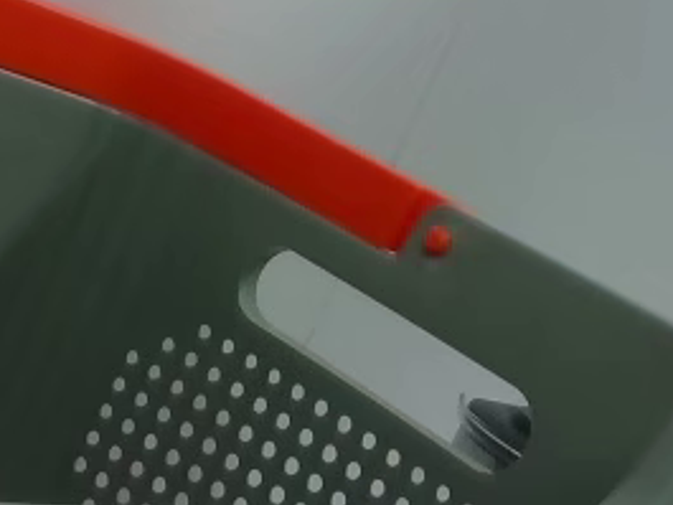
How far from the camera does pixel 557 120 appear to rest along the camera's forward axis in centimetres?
74.9

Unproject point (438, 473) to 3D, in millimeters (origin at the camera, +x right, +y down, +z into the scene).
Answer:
(29, 64, 447)

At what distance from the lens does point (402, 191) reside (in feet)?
1.541

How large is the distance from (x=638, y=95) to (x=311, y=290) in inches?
8.94

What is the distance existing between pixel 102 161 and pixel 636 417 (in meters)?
0.195

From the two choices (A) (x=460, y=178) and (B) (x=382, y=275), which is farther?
(A) (x=460, y=178)

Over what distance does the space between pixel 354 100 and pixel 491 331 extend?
0.212 m

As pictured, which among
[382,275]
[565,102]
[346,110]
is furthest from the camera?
[565,102]

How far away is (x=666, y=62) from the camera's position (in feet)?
2.623

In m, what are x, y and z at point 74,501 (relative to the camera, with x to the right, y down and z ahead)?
(-0.086, 0.082, 0.506)

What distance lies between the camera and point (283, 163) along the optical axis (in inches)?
19.27

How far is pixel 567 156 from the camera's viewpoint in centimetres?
77.2

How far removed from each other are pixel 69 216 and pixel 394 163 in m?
0.205

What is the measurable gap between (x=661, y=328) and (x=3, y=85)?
0.687 ft

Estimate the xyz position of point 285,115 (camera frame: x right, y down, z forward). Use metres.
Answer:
(-0.016, -0.044, 0.492)

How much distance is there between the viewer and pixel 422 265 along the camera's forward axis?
460mm

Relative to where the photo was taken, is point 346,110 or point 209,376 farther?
point 346,110

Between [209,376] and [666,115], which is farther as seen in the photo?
[666,115]

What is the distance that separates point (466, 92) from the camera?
68.4 centimetres

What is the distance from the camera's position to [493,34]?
67.8 centimetres

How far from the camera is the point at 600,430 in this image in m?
0.412

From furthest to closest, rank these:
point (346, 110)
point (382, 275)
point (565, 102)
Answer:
point (565, 102) > point (346, 110) > point (382, 275)
